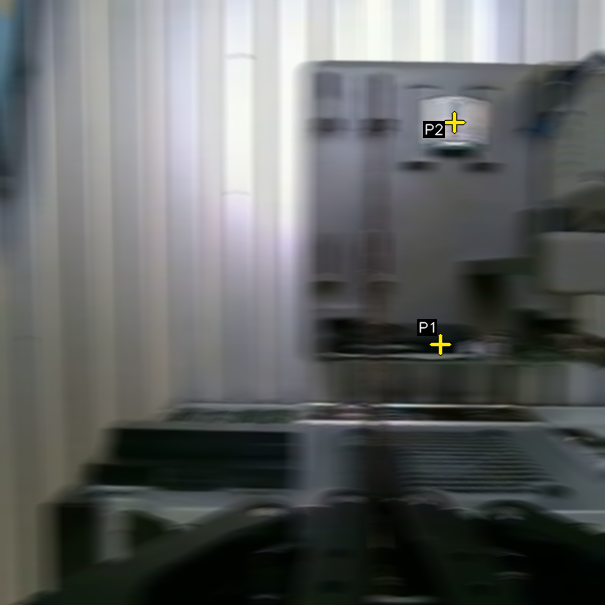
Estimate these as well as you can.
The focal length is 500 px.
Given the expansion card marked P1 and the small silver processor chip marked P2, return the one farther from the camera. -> small silver processor chip
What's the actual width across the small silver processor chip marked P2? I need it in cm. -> 3.4
